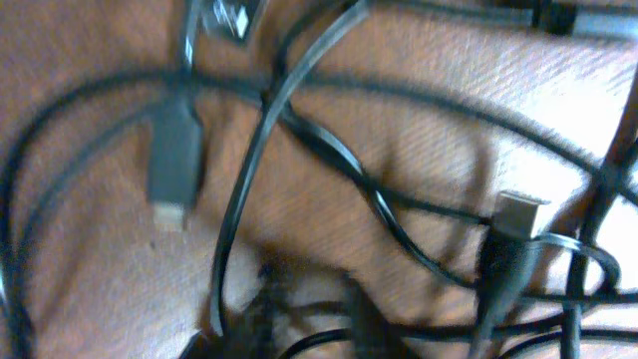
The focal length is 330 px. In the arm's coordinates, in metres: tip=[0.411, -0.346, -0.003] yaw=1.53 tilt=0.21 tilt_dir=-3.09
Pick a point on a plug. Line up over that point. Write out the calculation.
Plug: pixel (510, 252)
Going straight down, the gripper lands at: (316, 291)
Offset right in the picture ≈ 0.053 m
Offset up in the picture ≈ 0.016 m
Picture right, in the arm's axes = (cos(yaw), sin(yaw)) = (cos(1.53), sin(1.53)) = (0.041, 0.999)
Picture up, in the arm's axes = (-sin(yaw), cos(yaw)) = (-0.999, 0.041)
Move = offset right × picture right + offset up × picture up = 0.053 × (0.041, 0.999) + 0.016 × (-0.999, 0.041) = (-0.014, 0.054) m
Target = tip + move = (0.411, -0.346) + (-0.014, 0.054) = (0.397, -0.292) m
Distance to move = √((-0.014)² + 0.054²) = 0.056 m
Lined up already (within 0.02 m)? 0.056 ≥ 0.02, so no
